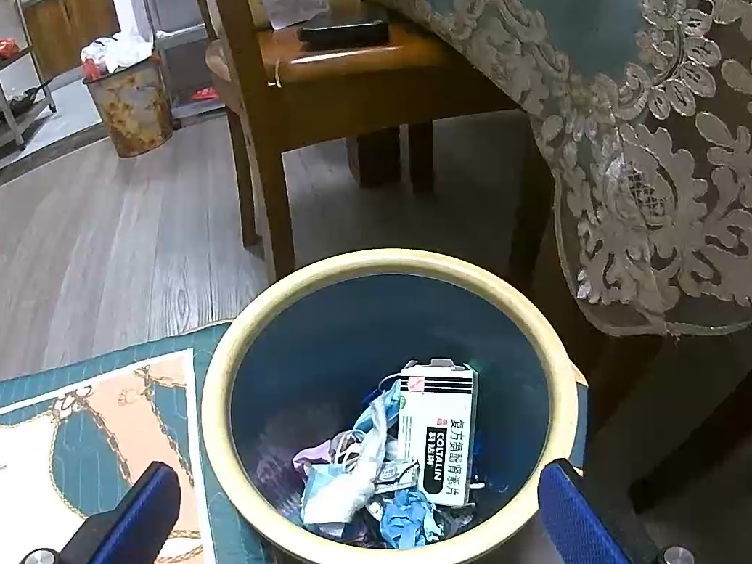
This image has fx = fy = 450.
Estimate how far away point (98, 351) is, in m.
0.69
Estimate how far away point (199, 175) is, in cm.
104.1
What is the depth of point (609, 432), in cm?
53.8
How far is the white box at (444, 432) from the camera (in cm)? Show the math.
Real size ≈ 7.1 cm
Edges: (398, 429), (472, 435)
Size in the image = √((472 - 398)² + (435 - 429)²) = 74 px
Depth = focal length · real size / size in the image = 450 · 7.1 / 74 = 43.2 cm
